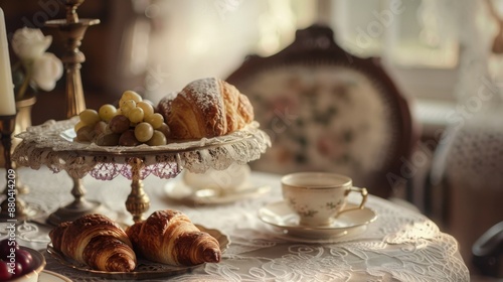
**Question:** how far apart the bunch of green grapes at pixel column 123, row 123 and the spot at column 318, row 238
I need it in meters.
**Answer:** 0.290 meters

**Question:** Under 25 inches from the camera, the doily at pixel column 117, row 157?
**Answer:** No

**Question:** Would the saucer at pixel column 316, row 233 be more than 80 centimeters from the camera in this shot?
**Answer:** Yes

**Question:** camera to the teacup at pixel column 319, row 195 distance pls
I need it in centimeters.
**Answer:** 146.1 centimeters

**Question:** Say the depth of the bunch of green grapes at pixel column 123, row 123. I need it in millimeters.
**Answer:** 1380 millimeters

